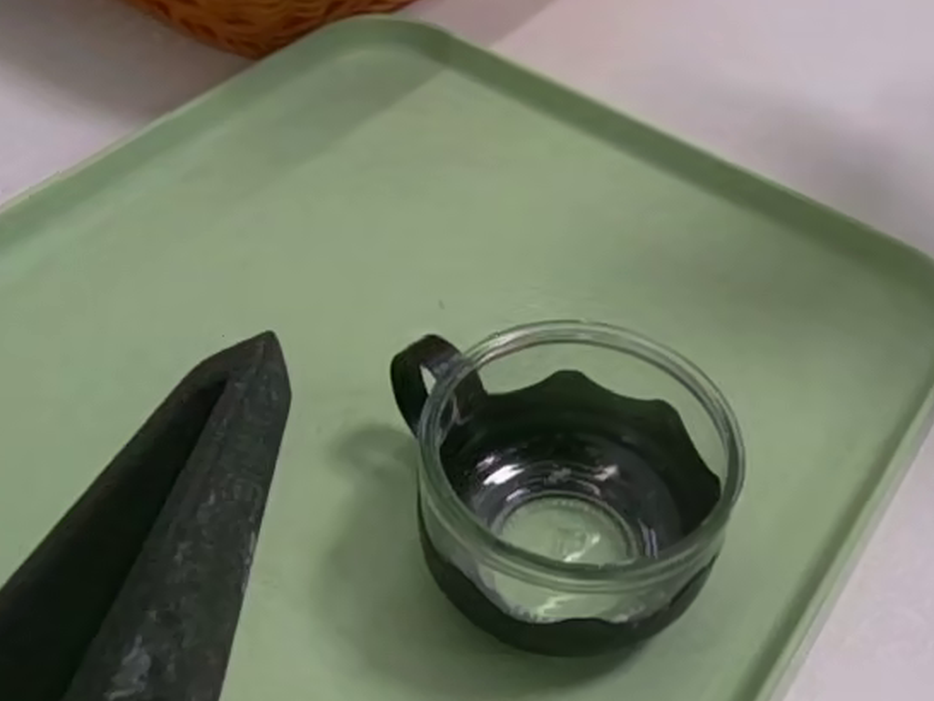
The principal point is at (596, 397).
Query: Using a camera-centered coordinate system with x right, y down, z forward, where is the cup, in inches?
Result: (-0.2, 0.3, 11.6)
